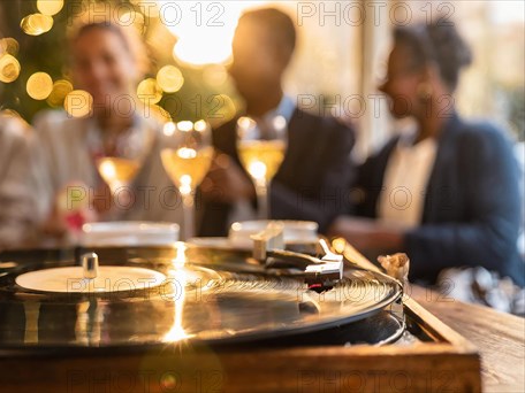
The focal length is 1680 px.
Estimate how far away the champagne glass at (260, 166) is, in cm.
146.6
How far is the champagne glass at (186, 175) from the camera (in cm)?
138.3
